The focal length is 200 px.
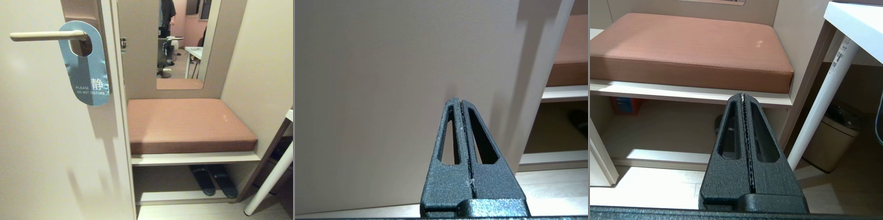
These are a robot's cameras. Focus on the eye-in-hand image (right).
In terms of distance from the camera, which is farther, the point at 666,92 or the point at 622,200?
the point at 622,200

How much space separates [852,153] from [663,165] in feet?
3.115

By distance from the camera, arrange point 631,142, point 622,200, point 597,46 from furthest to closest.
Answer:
point 631,142
point 622,200
point 597,46

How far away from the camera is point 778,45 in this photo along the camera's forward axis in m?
0.757

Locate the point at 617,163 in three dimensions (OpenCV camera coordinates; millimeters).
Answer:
(-519, 232, 818)

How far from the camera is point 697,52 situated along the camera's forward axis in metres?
0.633

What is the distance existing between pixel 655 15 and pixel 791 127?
0.755 meters

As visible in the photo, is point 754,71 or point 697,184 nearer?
point 754,71

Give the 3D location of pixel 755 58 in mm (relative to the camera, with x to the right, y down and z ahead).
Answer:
(60, -169, 654)

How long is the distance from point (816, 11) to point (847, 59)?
6.00 inches

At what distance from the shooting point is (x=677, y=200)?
0.768 metres

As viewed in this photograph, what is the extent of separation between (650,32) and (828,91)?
637 millimetres

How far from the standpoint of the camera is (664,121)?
97.4 centimetres

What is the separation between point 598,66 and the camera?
1.915 feet

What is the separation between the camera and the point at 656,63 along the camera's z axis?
1.919 feet

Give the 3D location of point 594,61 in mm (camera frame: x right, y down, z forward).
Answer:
(-438, -148, 574)

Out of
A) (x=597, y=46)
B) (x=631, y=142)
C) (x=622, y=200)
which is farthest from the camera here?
(x=631, y=142)

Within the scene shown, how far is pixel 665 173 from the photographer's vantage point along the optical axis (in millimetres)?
842

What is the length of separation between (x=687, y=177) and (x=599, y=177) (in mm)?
340

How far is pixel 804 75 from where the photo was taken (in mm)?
567

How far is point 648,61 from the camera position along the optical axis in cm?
58.0

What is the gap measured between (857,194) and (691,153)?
0.756m

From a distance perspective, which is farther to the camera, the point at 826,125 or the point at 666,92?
the point at 826,125
